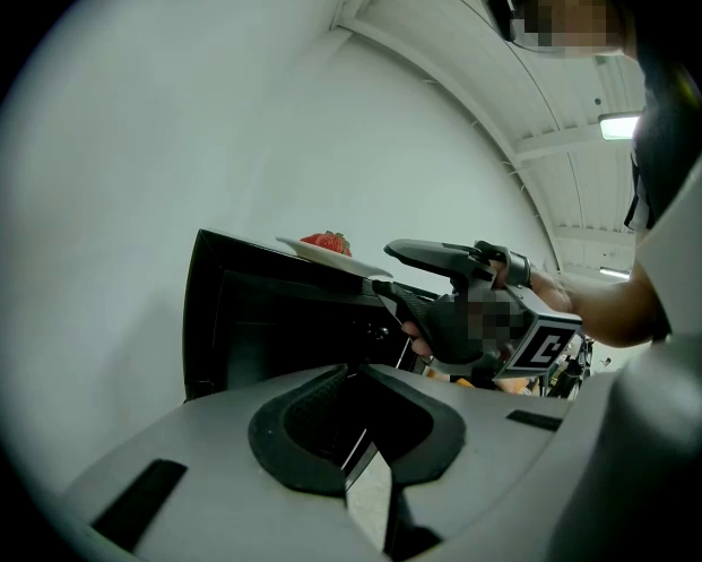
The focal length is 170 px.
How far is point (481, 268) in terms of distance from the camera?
134 mm

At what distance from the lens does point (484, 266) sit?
13.4cm

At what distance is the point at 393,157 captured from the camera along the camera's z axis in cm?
87.3

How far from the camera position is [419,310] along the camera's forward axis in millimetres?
151

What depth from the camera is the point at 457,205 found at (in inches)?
43.18

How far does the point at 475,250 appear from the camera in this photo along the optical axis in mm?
156

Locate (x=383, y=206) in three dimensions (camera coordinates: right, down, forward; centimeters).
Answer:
(18.4, -42.3, 90.8)

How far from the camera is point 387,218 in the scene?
930mm

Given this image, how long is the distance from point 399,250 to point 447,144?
147.2 centimetres

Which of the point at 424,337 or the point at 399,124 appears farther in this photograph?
the point at 399,124

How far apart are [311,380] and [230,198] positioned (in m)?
0.864

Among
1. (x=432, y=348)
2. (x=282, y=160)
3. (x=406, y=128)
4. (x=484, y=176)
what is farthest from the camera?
(x=484, y=176)

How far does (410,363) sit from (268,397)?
1.164ft

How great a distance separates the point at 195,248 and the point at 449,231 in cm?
134.5

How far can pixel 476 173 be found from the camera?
1.121 meters

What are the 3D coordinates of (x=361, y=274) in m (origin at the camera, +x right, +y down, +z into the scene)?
(0.012, -0.008, 0.197)

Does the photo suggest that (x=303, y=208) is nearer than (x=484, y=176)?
Yes

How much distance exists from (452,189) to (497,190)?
757mm

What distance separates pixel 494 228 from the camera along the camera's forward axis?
4.263ft

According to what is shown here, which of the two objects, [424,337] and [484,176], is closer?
[424,337]

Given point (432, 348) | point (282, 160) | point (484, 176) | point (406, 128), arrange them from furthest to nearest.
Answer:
1. point (484, 176)
2. point (406, 128)
3. point (282, 160)
4. point (432, 348)

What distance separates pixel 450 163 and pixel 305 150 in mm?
1039

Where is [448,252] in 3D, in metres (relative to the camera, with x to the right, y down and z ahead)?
(0.088, -0.026, 0.141)
